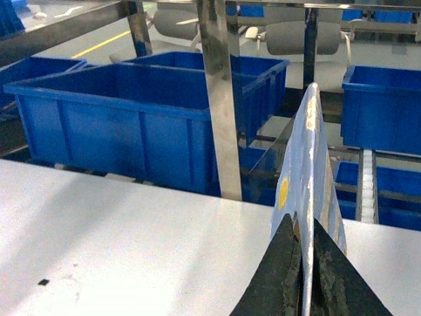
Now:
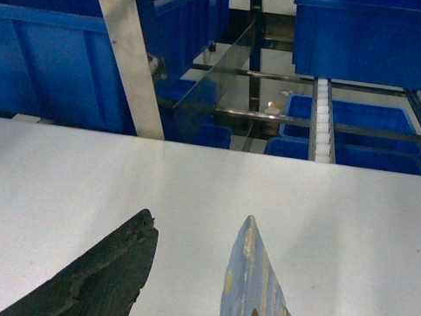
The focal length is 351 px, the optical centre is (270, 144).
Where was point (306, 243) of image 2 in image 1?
hidden
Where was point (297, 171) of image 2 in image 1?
[346, 229]
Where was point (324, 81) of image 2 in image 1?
[369, 152]
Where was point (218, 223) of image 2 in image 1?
hidden
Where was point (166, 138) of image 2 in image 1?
[243, 199]
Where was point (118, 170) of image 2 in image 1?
[209, 223]
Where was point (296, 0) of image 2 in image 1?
[344, 85]
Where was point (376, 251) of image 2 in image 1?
[411, 295]
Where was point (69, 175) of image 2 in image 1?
[174, 226]
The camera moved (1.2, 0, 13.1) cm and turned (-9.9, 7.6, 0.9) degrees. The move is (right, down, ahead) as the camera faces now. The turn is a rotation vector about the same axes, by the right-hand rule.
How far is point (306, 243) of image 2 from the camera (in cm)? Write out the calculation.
In image 1: hidden, so can't triangulate
Depth by eye ≈ 34.3 cm
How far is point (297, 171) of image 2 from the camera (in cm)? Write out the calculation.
In image 1: (346, 229)
Lens distortion: small
Corrected for the turn = (346, 229) rotated by (9.9, -7.6, -0.9) degrees = (298, 165)
Shift in y = 165 − 171 = -6 px, too small to triangulate
Depth by eye ≈ 41.2 cm
